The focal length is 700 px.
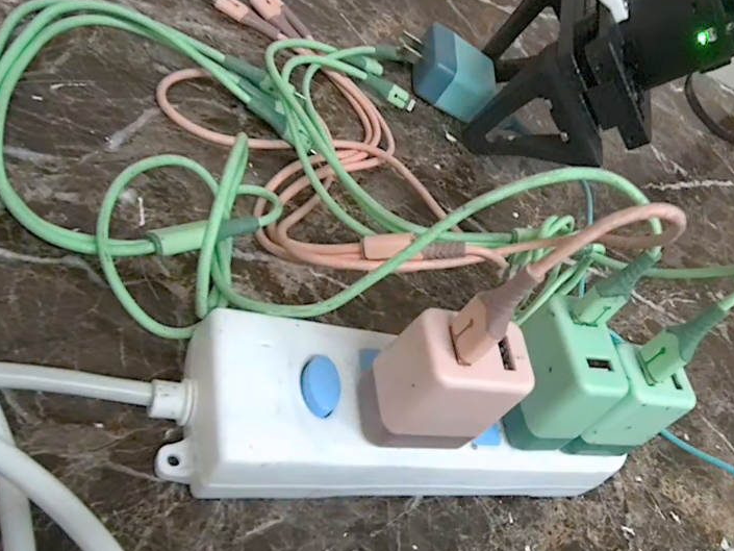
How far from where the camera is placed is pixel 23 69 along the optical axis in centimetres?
27.9

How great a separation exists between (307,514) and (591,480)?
12.7cm

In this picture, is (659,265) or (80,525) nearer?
(80,525)

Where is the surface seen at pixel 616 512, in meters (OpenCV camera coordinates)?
(0.119, 0.106, 0.312)

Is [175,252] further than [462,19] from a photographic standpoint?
No

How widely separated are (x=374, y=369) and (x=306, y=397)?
23mm

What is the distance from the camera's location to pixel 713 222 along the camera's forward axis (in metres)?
0.552

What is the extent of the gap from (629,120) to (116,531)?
288mm

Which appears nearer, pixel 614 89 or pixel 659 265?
pixel 614 89

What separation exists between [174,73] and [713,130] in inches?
21.41

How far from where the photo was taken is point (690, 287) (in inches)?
18.53

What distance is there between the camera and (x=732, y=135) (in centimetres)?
69.3

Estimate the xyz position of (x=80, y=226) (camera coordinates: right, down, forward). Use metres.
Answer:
(-0.097, -0.014, 0.262)

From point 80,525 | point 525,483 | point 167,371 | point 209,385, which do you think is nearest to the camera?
point 80,525

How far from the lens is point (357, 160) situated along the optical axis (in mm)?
347

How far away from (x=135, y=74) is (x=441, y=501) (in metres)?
0.208

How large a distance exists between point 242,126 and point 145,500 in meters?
0.168

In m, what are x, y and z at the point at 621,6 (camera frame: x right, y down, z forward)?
(0.126, -0.122, 0.338)

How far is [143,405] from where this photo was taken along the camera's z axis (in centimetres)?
23.5

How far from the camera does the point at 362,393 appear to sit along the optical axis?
9.30 inches

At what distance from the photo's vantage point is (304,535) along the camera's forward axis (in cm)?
23.6

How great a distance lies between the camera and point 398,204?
357mm

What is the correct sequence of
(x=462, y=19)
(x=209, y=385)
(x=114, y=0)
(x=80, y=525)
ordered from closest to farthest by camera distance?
1. (x=80, y=525)
2. (x=209, y=385)
3. (x=114, y=0)
4. (x=462, y=19)
